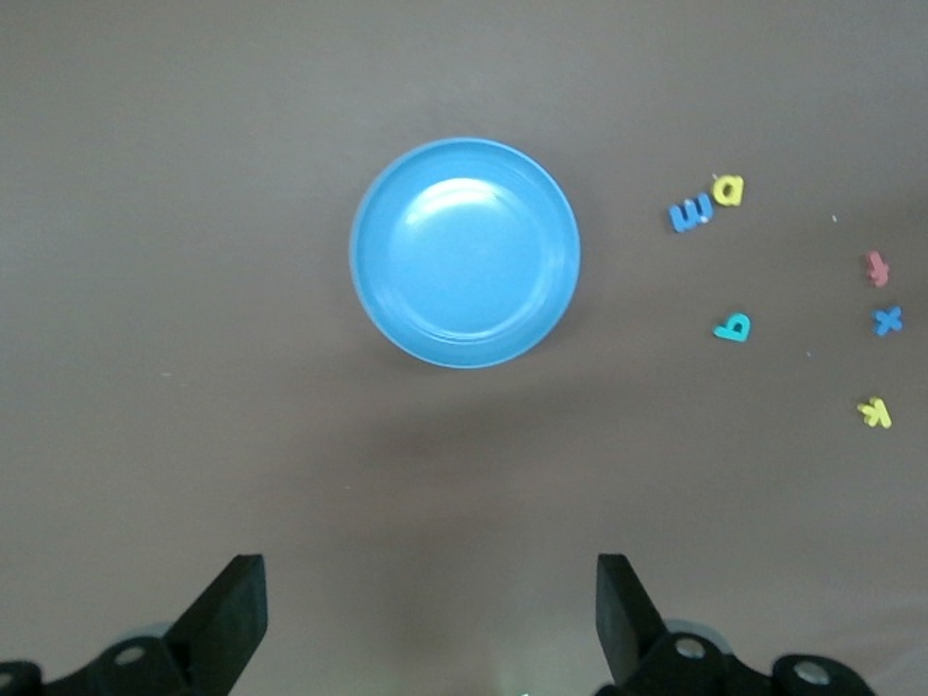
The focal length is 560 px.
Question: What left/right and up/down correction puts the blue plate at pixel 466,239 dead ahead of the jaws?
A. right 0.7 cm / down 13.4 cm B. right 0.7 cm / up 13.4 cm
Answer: B

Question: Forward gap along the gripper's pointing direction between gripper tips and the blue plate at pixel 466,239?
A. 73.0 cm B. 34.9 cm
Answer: B

